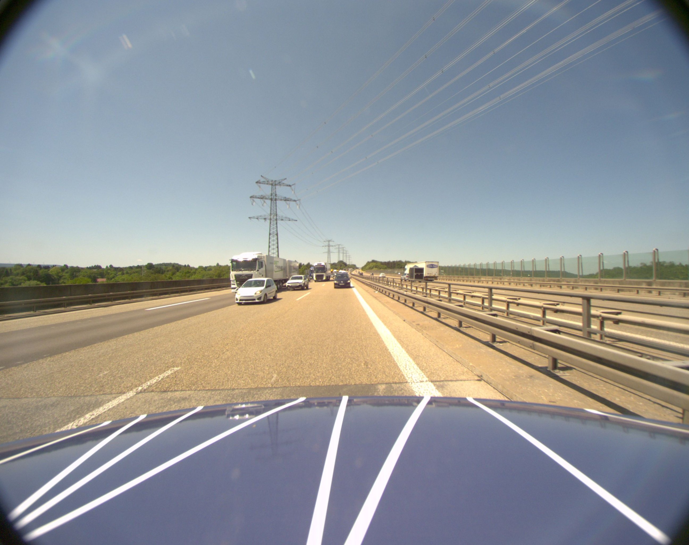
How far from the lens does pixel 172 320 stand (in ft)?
33.2

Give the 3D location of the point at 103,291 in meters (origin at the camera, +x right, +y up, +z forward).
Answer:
(-16.44, -1.09, 16.43)

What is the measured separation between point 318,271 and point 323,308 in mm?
36504

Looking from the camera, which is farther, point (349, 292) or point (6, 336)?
point (349, 292)

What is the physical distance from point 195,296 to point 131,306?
6.83m

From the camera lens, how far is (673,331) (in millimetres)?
3917

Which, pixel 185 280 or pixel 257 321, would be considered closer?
pixel 257 321

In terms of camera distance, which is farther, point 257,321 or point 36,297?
point 36,297

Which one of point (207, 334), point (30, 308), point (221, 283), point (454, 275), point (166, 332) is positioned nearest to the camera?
point (207, 334)

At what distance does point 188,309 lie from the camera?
13370 mm

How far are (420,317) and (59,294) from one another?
19846mm

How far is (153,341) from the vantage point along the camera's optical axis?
6.78 meters

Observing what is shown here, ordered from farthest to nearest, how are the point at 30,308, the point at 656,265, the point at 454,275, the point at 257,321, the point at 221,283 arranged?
1. the point at 454,275
2. the point at 221,283
3. the point at 656,265
4. the point at 30,308
5. the point at 257,321

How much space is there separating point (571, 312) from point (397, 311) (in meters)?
5.02

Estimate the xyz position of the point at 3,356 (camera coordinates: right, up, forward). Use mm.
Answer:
(-8284, -1952, 5855)

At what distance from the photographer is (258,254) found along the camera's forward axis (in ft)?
73.2

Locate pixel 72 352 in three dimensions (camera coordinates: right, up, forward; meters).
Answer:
(-6.74, -1.90, 5.96)

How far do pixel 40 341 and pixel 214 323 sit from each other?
453 centimetres

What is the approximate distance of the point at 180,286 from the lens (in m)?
24.2

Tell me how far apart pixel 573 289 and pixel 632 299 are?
8.80 meters

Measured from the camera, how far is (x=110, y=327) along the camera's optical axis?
8.88 m

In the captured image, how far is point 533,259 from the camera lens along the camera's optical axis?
30.9m

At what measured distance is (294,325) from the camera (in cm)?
818
